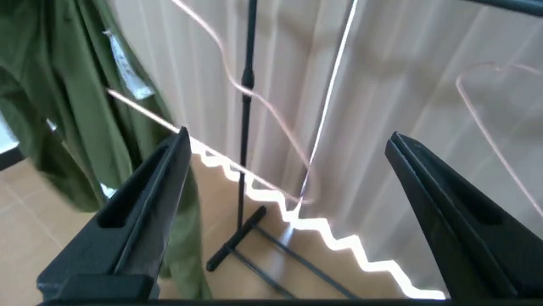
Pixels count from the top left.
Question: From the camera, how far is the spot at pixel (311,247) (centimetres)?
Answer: 117.3

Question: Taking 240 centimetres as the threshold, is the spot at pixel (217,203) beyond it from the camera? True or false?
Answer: false

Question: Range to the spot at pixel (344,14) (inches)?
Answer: 25.0

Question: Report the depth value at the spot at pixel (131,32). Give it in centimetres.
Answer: 106.6

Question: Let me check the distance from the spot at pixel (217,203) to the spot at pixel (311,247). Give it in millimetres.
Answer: 470

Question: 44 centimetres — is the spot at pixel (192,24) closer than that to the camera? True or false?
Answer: false

